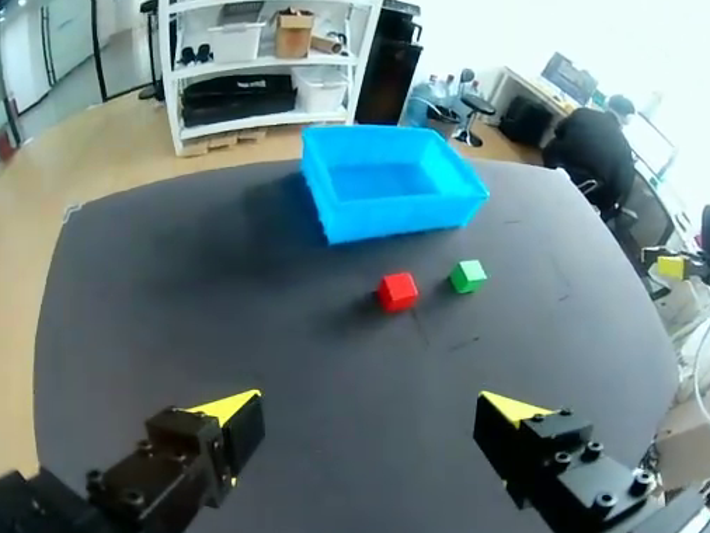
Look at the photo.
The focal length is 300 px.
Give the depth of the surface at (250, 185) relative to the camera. The surface at (250, 185) sits about 400 mm away.
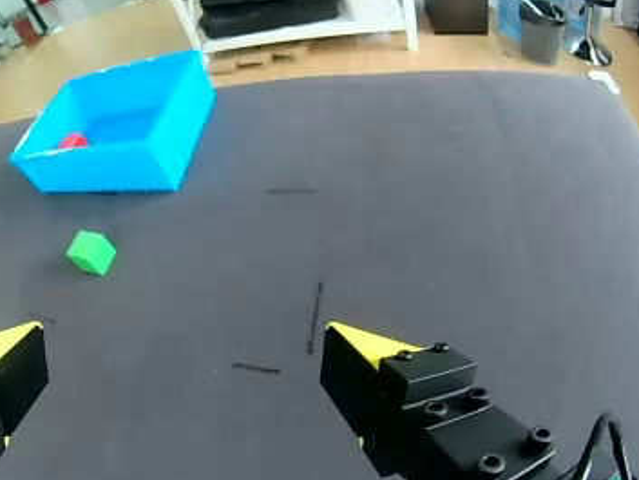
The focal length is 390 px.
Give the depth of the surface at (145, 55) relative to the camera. The surface at (145, 55) sits about 2082 mm away.
